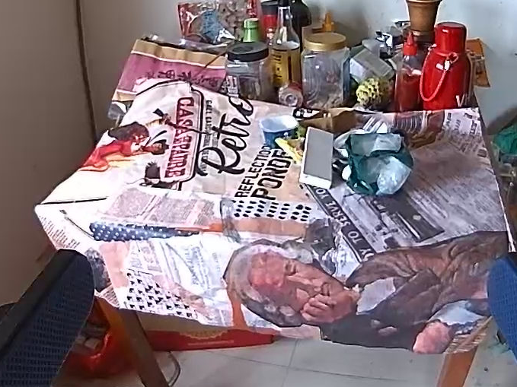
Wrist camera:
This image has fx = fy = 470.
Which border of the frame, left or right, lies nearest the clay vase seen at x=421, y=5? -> right
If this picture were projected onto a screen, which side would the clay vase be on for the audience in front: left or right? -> right
